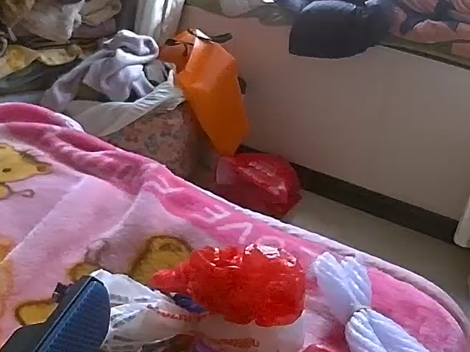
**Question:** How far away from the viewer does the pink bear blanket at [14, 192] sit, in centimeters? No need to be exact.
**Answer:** It's 48 cm away.

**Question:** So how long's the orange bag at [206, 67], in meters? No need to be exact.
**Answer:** 0.49 m, roughly.

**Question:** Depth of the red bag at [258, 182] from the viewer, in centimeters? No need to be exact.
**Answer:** Estimated at 159 cm.

